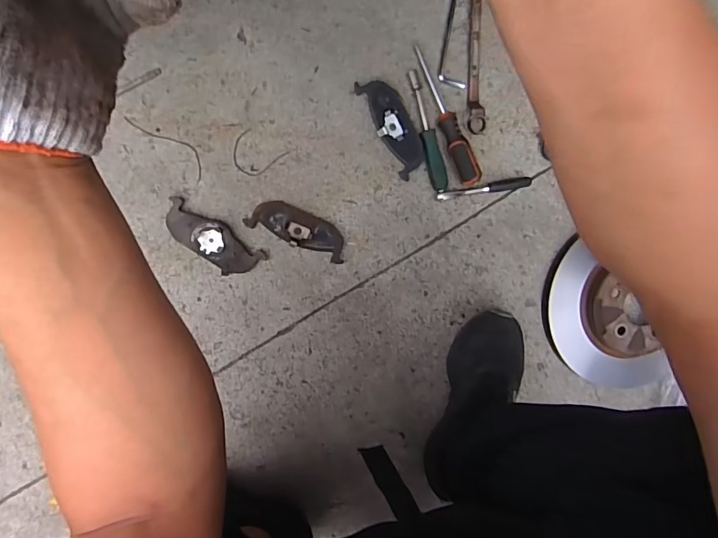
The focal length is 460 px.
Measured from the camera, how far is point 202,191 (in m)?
0.62

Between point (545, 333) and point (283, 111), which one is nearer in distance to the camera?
point (283, 111)

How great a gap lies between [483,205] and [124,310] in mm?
551

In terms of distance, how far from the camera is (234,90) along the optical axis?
0.61m

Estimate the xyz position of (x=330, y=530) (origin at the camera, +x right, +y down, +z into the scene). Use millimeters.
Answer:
(-44, 406, 711)

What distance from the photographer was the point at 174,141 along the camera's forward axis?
60.6 centimetres

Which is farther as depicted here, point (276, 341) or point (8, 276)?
point (276, 341)

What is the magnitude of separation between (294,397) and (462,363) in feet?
0.81

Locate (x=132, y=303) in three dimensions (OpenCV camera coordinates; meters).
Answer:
(-0.113, 0.017, 0.229)

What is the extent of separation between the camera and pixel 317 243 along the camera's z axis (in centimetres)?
63.6

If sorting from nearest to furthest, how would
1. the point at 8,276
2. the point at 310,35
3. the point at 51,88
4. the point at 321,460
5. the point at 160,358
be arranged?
the point at 51,88, the point at 8,276, the point at 160,358, the point at 310,35, the point at 321,460

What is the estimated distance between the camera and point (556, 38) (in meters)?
0.19

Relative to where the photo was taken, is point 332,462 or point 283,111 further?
point 332,462

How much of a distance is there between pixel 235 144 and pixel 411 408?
18.19 inches

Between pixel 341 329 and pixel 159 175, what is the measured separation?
325 millimetres

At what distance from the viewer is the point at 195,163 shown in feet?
2.01

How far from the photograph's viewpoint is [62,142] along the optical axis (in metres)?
0.18

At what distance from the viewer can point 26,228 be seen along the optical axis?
0.18m

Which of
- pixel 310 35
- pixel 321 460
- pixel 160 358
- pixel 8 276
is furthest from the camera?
pixel 321 460

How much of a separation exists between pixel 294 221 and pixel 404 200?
16.0cm

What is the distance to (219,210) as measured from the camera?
0.62 meters

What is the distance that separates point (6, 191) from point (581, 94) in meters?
0.24

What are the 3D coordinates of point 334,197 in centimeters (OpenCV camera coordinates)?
(-3.4, -10.0, 64.1)
